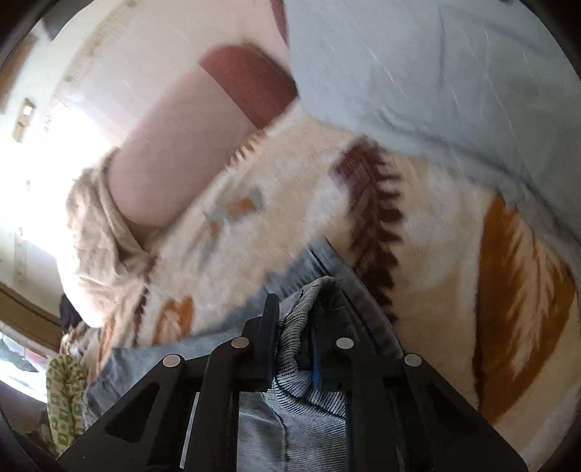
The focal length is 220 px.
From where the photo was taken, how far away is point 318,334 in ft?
0.281

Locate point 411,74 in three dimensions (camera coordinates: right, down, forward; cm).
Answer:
(9.6, -13.2, 11.8)

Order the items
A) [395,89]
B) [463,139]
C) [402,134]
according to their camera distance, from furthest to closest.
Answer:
[402,134], [395,89], [463,139]

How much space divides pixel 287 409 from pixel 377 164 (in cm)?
20.3

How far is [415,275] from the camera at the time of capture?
13.0cm

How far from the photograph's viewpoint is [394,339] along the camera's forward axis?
11.4cm

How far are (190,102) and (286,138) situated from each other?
0.699ft

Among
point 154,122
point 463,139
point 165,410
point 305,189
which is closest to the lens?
point 165,410

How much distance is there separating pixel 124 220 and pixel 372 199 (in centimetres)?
48.9

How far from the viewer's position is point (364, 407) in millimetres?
47

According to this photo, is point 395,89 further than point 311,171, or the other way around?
point 311,171

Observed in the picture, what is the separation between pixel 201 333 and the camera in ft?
0.694

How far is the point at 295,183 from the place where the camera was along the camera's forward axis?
24.1 centimetres

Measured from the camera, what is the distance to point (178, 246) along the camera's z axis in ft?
1.129

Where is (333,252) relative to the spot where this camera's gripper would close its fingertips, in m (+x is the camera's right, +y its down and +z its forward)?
(0.032, -0.029, 0.034)

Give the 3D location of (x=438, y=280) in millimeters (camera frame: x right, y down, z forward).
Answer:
(95, 24, 119)

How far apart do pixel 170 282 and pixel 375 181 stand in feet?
1.000

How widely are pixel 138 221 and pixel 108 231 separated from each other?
0.256ft

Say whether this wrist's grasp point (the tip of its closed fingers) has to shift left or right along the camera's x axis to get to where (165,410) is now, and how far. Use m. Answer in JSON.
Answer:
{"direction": "left", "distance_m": 0.037}

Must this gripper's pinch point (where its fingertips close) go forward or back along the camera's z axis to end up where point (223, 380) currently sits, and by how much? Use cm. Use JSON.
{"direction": "back", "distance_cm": 7.0}

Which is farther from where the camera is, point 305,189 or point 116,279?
point 116,279

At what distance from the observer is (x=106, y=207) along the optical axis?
14.61 inches

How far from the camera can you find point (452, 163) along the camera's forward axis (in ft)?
0.444

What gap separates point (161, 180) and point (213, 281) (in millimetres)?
272

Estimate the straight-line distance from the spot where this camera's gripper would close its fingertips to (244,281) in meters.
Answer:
0.093

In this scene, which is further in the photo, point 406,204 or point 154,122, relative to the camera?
point 154,122

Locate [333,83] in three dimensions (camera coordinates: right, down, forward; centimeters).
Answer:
(4.9, -17.6, 19.9)
